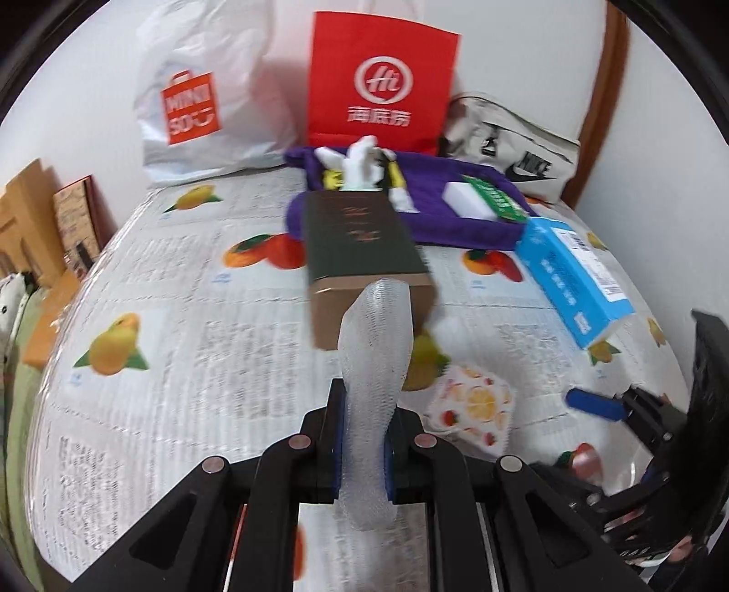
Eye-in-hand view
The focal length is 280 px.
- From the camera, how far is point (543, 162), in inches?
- about 16.2 in
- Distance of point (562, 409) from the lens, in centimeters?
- about 18.5 cm
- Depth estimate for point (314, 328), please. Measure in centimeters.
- about 17.6 cm
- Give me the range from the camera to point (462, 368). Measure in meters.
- about 0.203 m
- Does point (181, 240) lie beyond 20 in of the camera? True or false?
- false
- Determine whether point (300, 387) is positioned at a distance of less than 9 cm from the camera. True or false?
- false
